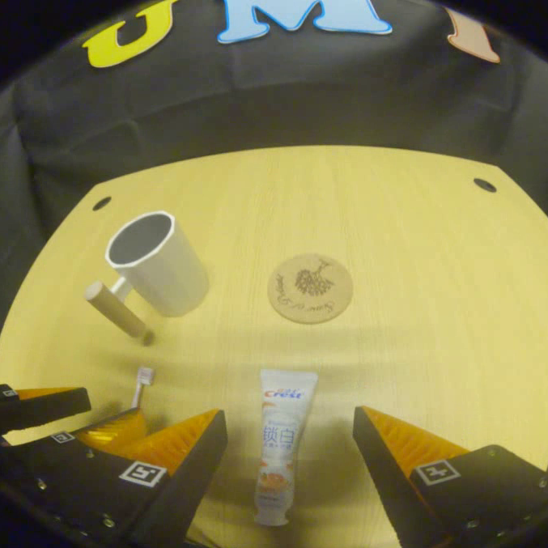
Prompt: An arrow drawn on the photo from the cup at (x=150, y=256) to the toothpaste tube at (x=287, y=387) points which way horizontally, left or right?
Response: right

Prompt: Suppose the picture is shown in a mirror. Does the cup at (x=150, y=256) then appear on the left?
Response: no

